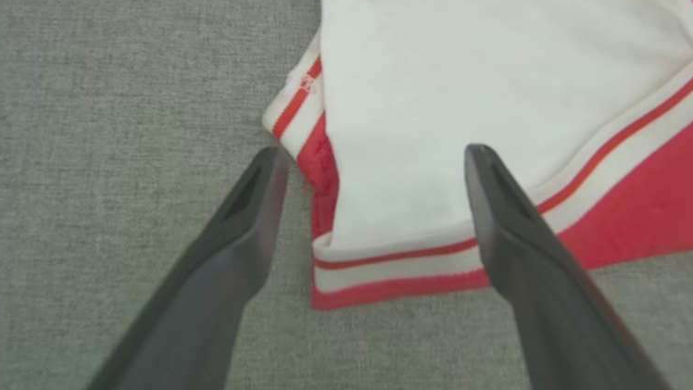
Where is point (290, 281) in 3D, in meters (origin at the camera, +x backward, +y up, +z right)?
(-0.140, -0.025, -0.016)

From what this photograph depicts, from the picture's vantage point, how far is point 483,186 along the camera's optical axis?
92mm

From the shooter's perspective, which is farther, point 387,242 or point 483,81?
point 483,81

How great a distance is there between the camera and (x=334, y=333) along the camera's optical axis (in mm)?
139

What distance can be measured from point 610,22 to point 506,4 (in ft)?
0.12

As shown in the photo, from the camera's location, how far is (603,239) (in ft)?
0.47

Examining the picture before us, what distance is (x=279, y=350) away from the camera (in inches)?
5.40

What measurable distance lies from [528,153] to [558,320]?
0.286 feet

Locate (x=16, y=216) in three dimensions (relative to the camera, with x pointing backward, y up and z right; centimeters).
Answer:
(-13.6, -0.6, -9.8)

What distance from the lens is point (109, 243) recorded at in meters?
0.14

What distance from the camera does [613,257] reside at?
0.14m

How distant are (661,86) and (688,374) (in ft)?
0.31

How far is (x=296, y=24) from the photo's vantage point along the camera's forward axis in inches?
6.06

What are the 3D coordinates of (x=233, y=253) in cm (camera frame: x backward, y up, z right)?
(-8.0, -1.0, -1.9)

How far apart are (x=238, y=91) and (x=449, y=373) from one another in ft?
0.36

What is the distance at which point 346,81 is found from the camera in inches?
5.67

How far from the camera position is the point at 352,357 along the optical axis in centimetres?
13.9

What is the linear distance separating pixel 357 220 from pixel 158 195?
6.1cm

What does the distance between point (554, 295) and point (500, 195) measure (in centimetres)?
2.3
